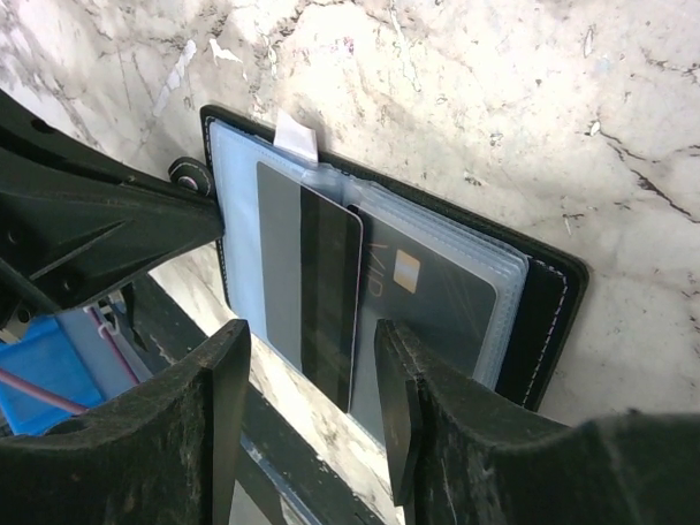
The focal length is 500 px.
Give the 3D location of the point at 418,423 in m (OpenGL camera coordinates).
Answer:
(0.012, -0.029, -0.091)

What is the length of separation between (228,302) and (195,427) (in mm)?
159

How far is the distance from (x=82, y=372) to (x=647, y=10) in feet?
2.604

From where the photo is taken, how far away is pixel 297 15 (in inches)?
5.80

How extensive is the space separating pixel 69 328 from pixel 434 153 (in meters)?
0.731

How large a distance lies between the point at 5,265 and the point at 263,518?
25.5cm

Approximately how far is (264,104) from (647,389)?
0.143 m

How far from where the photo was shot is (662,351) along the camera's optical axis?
106mm

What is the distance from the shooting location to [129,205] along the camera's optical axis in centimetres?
19.4

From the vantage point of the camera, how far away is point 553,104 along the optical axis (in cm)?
10.4

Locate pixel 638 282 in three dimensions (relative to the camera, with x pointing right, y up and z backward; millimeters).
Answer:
(60, -4, -105)

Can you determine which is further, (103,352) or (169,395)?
(103,352)

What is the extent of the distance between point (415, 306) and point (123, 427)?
89 millimetres

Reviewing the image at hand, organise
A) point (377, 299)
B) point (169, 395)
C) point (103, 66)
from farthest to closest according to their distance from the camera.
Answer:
point (103, 66)
point (377, 299)
point (169, 395)

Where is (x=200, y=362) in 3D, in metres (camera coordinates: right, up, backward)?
(-0.032, -0.022, -0.107)

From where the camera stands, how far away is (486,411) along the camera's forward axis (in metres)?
0.079

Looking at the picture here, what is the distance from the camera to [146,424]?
72 millimetres

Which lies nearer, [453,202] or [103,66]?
[453,202]

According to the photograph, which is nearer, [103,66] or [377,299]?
[377,299]

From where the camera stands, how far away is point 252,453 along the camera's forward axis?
31.8 centimetres

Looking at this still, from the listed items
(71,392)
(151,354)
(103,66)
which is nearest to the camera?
(103,66)

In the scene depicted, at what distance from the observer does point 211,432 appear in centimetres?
10.0

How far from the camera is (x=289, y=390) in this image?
0.815ft
